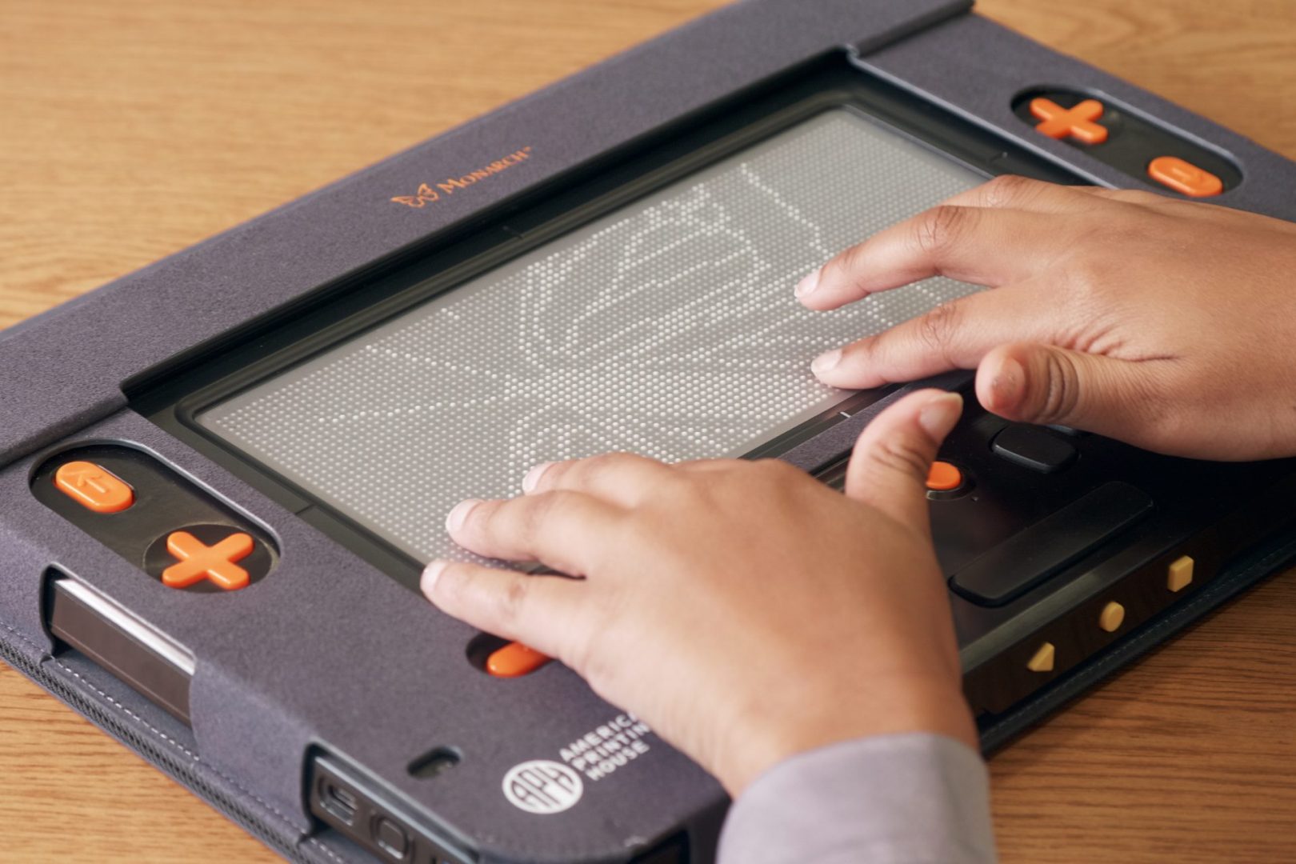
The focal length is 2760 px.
the orange plus-shaped button located at (208, 561) depth	73.5 cm
max dimension of the orange plus-shaped button located at (208, 561)	2.4 cm
